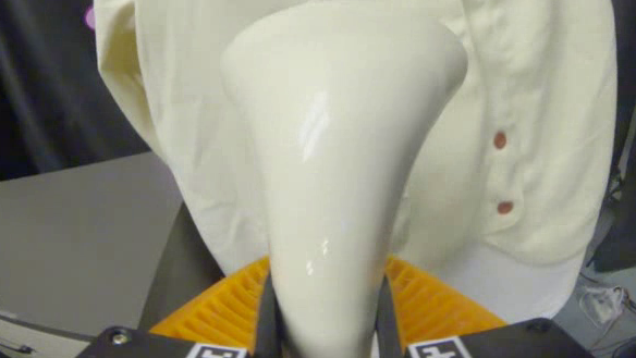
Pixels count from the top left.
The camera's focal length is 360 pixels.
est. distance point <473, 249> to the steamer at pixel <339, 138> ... 249 millimeters
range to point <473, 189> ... 259 millimeters
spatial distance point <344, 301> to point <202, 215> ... 168 millimeters
